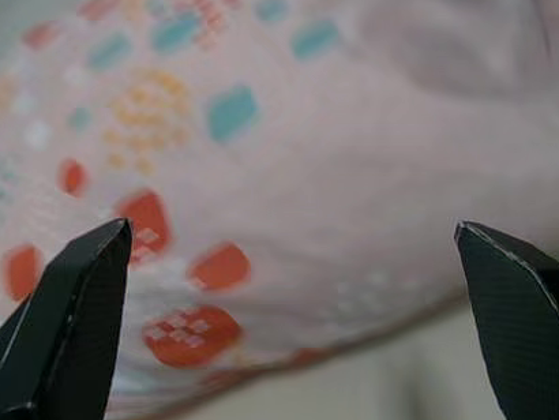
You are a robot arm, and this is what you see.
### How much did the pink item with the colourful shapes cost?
I can't tell its price from a photo.

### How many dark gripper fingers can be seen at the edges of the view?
There are two gripper fingers in view.

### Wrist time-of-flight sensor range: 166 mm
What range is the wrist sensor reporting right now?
166 mm

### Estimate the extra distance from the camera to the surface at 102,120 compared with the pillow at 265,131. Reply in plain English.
The extra depth of the surface at 102,120 over the pillow at 265,131 is 40 millimetres.

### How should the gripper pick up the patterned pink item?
Close the fingers gently on a fold or edge of it, and lift slowly so it doesn't snag or slip.

